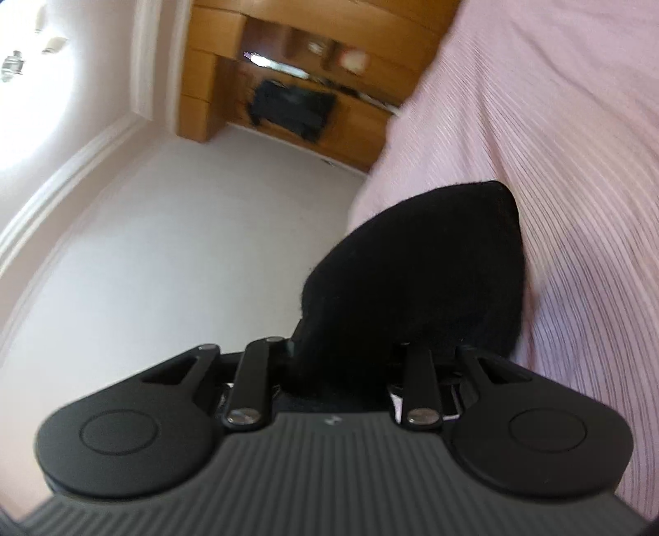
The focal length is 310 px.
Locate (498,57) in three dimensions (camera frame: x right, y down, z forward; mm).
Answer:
(348, -432, 482)

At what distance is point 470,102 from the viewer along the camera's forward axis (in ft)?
1.918

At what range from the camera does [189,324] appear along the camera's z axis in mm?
2051

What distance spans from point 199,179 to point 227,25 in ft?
5.350

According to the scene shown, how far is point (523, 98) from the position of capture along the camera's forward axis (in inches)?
14.99

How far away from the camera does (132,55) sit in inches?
74.93

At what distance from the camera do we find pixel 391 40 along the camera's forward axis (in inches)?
78.88

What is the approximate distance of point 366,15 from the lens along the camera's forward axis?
6.123 feet

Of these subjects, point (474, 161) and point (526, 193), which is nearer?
point (526, 193)

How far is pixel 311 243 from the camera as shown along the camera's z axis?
113.98 inches

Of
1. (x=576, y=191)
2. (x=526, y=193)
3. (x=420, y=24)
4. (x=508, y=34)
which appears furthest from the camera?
(x=420, y=24)

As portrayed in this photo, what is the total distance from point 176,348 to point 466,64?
2.253 m

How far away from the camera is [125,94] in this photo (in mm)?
2170

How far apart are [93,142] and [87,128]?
0.210m

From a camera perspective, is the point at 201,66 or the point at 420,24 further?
the point at 201,66

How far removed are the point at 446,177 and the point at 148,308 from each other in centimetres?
220.8

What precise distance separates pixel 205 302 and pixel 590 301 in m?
2.369

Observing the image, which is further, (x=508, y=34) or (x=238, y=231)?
(x=238, y=231)

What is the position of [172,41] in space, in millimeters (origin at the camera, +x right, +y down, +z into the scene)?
(-1697, -2268, 2241)

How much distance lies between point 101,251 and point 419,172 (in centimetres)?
258.7

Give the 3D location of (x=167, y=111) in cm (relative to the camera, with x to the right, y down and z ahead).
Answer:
(-203.7, -179.2, 298.4)

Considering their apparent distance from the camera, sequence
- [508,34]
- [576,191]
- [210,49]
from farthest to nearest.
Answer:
1. [210,49]
2. [508,34]
3. [576,191]

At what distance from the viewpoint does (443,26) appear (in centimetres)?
177.3
